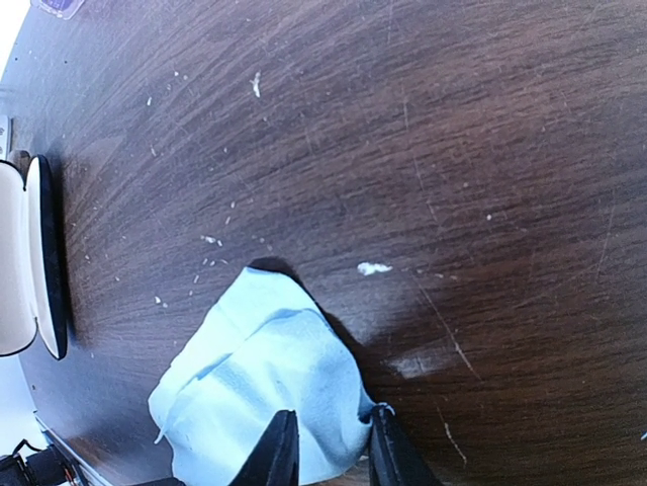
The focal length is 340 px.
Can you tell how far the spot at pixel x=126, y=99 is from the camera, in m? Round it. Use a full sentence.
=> The spot at pixel x=126, y=99 is at a depth of 0.14 m.
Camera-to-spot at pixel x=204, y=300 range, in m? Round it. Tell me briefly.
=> The spot at pixel x=204, y=300 sits 0.12 m from the camera.
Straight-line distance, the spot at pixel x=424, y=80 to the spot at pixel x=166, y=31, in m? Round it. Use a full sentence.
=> The actual distance between the spot at pixel x=424, y=80 and the spot at pixel x=166, y=31 is close to 0.12 m.
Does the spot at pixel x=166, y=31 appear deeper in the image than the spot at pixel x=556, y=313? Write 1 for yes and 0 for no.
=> 1
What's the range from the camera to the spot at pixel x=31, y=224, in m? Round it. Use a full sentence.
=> Judging by eye, the spot at pixel x=31, y=224 is 0.21 m from the camera.
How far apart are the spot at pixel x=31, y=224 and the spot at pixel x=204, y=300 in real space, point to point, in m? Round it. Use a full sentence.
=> Measured point to point, the spot at pixel x=31, y=224 and the spot at pixel x=204, y=300 are 0.21 m apart.
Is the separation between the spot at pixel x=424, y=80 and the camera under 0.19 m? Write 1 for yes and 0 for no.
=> 1
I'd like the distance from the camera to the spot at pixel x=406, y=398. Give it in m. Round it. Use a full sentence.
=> The estimated depth of the spot at pixel x=406, y=398 from the camera is 0.09 m.
